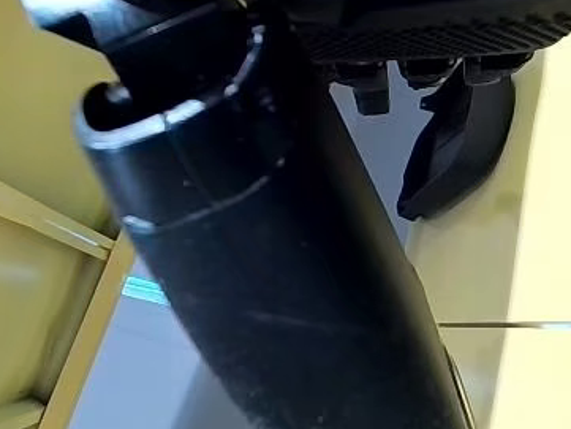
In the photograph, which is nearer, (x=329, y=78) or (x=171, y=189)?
(x=171, y=189)

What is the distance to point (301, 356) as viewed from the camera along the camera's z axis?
0.216 ft

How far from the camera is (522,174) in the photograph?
0.36 m

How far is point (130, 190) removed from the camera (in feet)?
0.19

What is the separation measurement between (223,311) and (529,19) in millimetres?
55

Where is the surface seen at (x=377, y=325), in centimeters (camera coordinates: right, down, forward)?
(1.3, 1.5, 6.5)

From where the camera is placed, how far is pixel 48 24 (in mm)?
60

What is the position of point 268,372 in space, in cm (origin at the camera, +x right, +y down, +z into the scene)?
(-0.2, 2.1, 6.7)

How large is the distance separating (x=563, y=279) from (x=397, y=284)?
25.7cm

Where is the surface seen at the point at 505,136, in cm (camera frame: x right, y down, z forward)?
(20.2, -7.1, 40.9)

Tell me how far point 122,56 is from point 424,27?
0.04 metres

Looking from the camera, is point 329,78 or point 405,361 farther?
point 329,78

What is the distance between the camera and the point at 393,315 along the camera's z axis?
6.6 cm

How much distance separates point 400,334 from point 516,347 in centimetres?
28.4

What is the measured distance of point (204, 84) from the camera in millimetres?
57

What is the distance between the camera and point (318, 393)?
68mm

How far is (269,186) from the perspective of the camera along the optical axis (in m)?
0.06

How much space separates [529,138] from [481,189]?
76 mm

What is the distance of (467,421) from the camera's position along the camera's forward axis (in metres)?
0.09

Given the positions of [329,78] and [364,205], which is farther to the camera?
[329,78]

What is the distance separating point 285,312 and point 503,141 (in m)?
0.41
